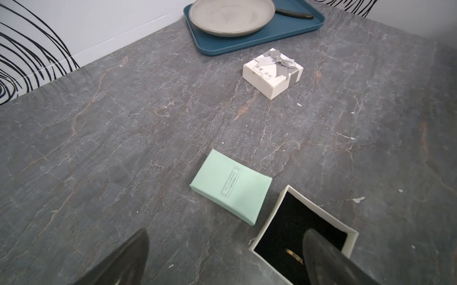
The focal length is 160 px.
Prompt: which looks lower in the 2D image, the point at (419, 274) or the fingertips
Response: In the 2D image, the point at (419, 274) appears lower than the fingertips.

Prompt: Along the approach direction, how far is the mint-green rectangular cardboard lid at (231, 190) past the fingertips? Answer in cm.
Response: The mint-green rectangular cardboard lid at (231, 190): 7.4 cm.

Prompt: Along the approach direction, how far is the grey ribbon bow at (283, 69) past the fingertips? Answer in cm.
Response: The grey ribbon bow at (283, 69): 23.6 cm.

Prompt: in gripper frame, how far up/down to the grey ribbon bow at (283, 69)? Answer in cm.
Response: Move 7.0 cm up.

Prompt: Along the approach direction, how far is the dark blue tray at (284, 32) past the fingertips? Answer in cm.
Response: The dark blue tray at (284, 32): 35.5 cm.

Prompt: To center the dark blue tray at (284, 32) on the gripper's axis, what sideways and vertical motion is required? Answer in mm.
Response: The gripper should go 127 mm right and 133 mm up.

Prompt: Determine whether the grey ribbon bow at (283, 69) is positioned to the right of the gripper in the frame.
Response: yep

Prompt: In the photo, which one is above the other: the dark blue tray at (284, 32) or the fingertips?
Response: The dark blue tray at (284, 32) appears above the fingertips in the photo.

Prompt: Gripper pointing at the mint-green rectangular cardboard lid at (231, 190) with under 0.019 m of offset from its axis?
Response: nope

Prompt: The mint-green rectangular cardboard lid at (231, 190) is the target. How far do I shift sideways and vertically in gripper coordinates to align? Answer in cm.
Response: Move 0.4 cm right and 3.5 cm down.

